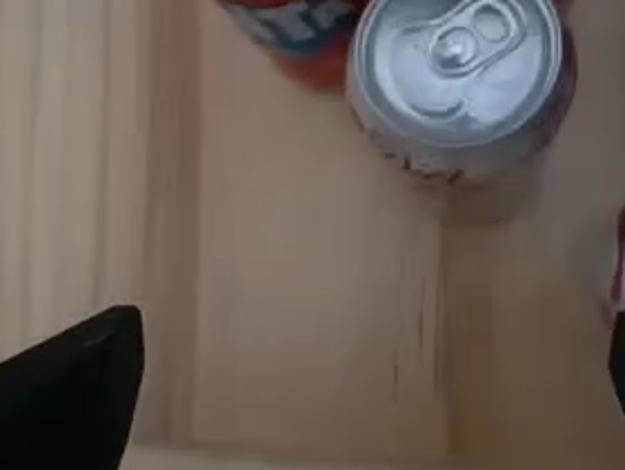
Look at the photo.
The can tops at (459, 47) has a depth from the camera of 192 millimeters.
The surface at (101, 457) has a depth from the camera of 92 millimeters.
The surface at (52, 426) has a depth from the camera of 78 millimeters.
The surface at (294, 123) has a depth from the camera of 325 millimeters.
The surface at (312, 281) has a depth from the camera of 317 millimeters.
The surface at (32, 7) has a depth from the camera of 365 millimeters.
